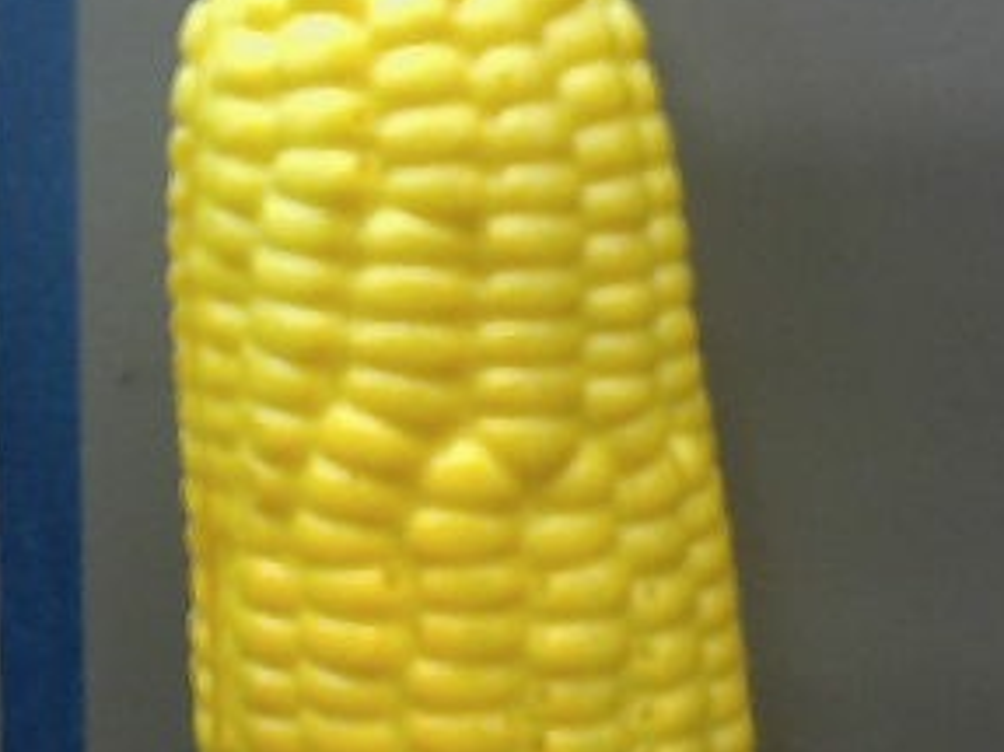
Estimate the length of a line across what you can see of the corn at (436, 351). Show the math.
Real size ≈ 4.1 cm
Opposite edges: (178, 373), (694, 331)
Size in pixels = √((694 − 178)² + (373 − 331)²) = 518 px
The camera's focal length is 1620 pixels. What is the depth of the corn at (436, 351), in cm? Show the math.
Depth = focal length × real size ÷ size in pixels = 1620 × 4.1 ÷ 518 = 12.8 cm
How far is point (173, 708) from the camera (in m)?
0.174
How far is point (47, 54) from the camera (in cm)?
16.2
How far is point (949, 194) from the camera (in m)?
0.146
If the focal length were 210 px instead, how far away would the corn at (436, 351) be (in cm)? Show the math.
Depth = focal length × real size ÷ size in pixels = 210 × 4.1 ÷ 518 = 1.7 cm
